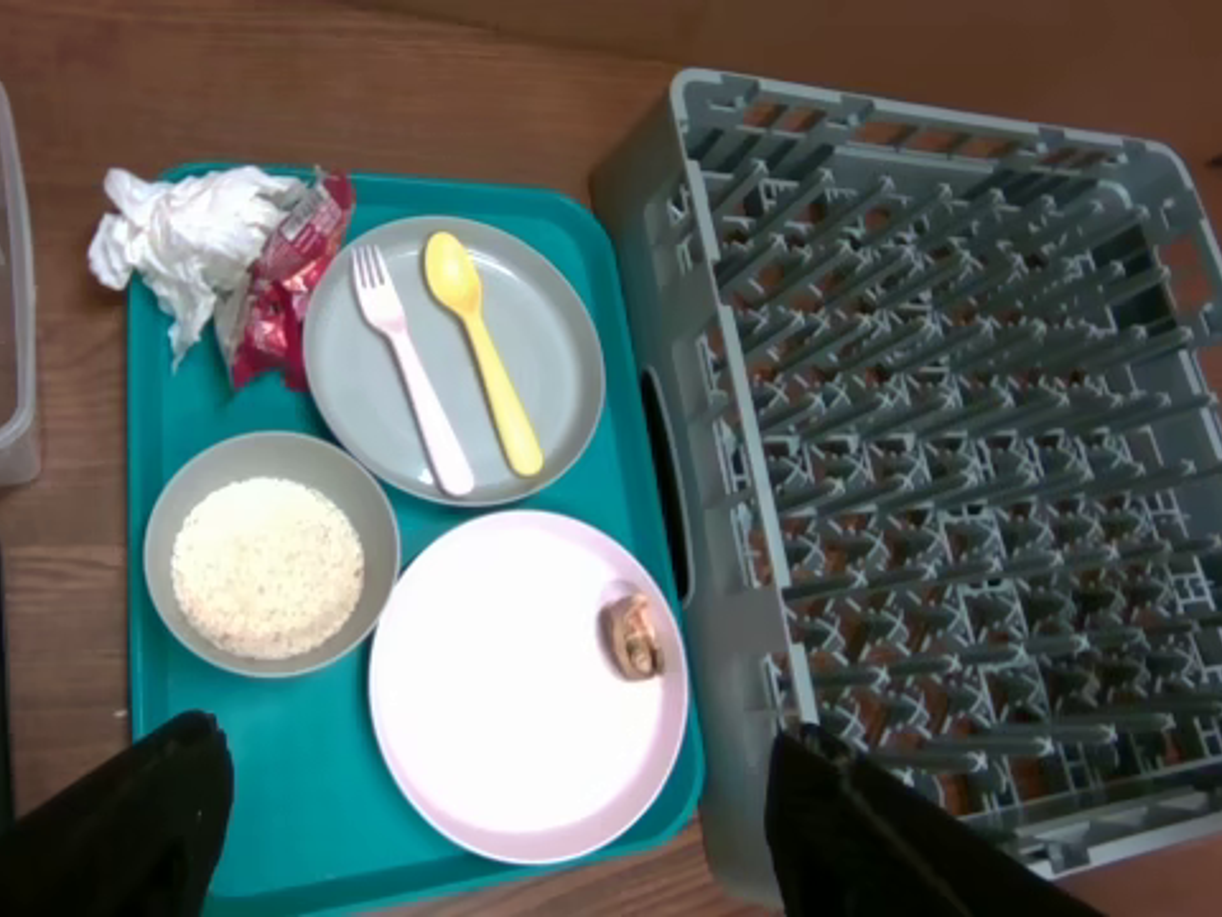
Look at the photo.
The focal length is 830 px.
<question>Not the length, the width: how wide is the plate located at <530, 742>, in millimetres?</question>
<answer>183mm</answer>
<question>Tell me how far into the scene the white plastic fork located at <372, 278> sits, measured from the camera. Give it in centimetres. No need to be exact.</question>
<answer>50cm</answer>
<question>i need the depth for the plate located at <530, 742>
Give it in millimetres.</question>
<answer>456mm</answer>
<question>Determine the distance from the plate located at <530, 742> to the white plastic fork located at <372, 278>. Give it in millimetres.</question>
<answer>283mm</answer>
